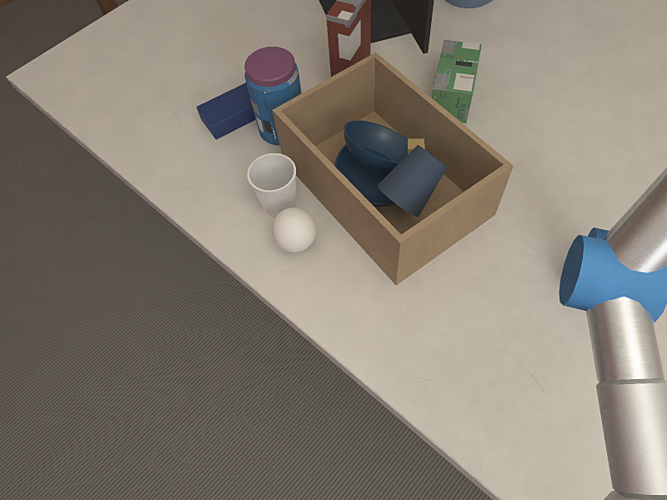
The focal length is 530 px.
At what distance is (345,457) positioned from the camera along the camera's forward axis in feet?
4.683

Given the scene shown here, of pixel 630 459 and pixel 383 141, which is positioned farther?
pixel 383 141

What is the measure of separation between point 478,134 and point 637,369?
630mm

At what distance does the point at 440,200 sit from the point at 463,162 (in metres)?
0.072

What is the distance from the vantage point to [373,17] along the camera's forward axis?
1.063m

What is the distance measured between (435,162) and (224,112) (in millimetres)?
407

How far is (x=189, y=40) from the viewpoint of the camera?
1075 mm

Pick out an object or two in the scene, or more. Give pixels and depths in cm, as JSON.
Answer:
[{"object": "jar", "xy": [271, 86], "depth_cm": 80.0}, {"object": "cup", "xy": [413, 180], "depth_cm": 71.5}, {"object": "box", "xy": [227, 112], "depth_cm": 91.9}, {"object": "bowl", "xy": [375, 144], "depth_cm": 85.5}]

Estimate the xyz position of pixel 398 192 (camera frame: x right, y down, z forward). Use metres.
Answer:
(0.090, -0.078, 0.719)

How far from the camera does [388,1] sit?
1.086 metres

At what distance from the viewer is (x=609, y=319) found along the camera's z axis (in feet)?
1.162

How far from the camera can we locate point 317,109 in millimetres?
843

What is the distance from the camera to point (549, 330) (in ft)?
2.363

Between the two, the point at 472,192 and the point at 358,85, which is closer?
the point at 472,192

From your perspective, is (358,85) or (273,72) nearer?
(273,72)

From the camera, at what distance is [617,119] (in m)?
0.903

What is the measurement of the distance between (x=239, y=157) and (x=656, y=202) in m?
0.691

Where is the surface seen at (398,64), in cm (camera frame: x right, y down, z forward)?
(12.5, -35.4, 100.3)
